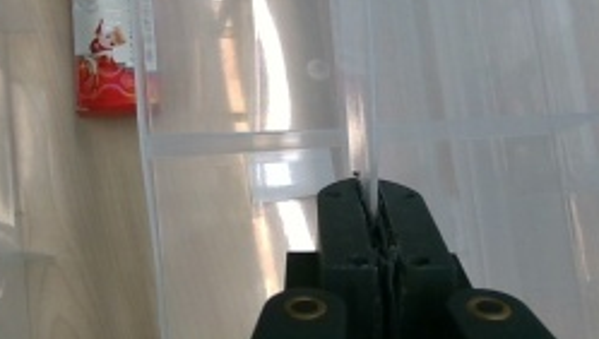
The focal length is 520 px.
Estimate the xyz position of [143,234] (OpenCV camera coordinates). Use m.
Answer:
(-0.084, 0.035, 0.283)

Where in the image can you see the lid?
(530, 82)

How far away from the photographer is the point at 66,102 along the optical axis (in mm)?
285

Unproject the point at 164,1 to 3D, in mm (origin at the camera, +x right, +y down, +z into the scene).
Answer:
(-68, -85, 271)

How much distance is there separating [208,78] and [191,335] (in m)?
0.127

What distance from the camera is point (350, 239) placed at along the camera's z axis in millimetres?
84

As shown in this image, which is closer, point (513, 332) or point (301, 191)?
point (513, 332)

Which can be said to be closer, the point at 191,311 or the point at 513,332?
the point at 513,332

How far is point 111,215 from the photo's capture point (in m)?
0.281

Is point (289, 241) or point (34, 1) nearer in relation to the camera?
point (289, 241)

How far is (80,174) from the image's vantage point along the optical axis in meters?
0.281

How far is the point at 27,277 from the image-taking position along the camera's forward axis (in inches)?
10.47

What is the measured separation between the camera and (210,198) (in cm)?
26.1

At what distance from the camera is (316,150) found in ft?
0.896

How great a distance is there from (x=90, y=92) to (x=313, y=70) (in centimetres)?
11.4

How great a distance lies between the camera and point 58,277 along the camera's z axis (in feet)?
0.884

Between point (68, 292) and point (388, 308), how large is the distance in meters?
0.235

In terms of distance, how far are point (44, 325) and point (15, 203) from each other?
0.064 m
